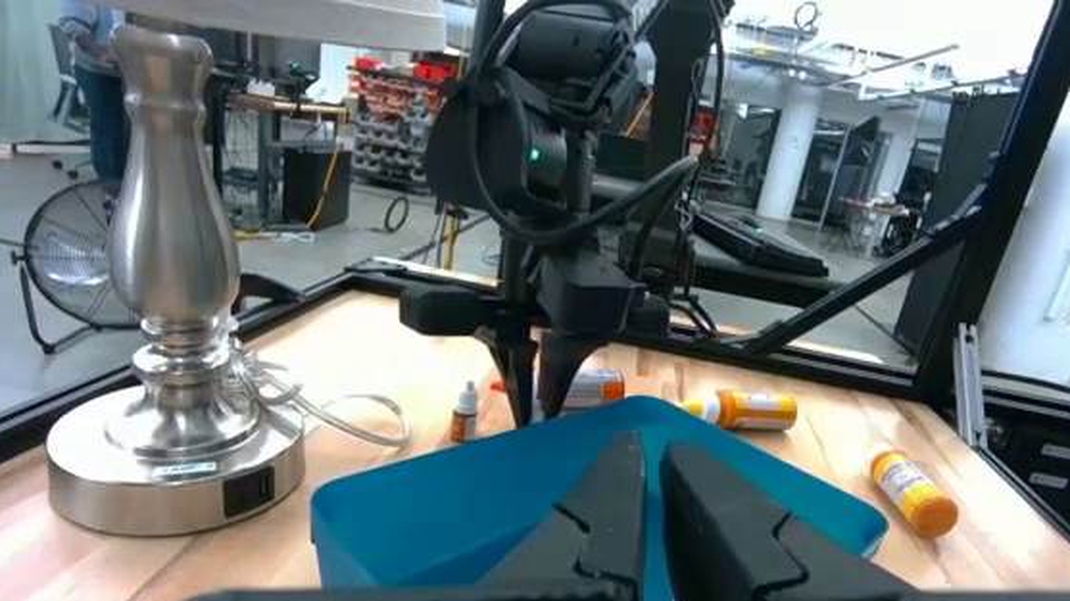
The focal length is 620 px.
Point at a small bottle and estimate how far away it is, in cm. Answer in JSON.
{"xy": [928, 507], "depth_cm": 51.0}
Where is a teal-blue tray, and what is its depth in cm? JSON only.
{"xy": [419, 519], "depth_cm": 32.4}
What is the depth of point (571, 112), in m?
0.366
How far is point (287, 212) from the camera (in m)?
4.011
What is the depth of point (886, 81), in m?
4.213
